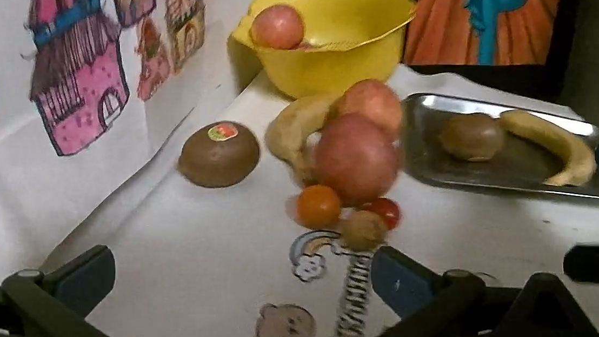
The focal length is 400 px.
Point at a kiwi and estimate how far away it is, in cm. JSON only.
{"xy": [223, 151], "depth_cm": 30.2}
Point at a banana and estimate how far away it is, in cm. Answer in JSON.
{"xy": [577, 156], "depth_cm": 30.0}
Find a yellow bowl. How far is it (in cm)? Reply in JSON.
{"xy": [354, 22], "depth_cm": 51.5}
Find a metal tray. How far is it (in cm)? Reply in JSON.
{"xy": [523, 164], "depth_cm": 34.2}
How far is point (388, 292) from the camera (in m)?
0.117
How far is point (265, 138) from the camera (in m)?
0.393
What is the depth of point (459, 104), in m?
0.451
